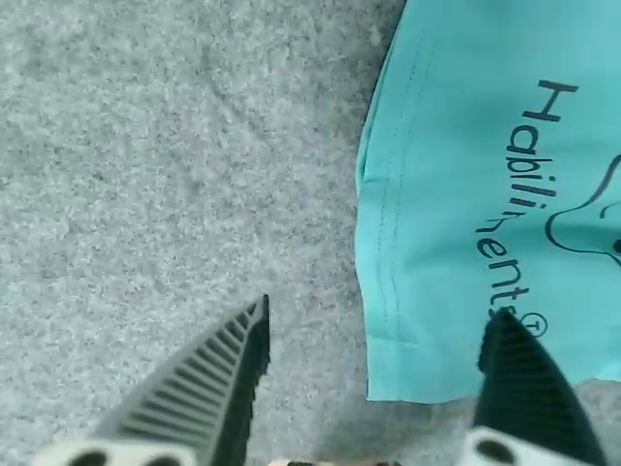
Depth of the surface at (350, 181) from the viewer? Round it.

18 cm.

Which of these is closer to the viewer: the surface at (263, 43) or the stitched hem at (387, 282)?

The surface at (263, 43).

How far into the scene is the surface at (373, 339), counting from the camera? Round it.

21 cm.

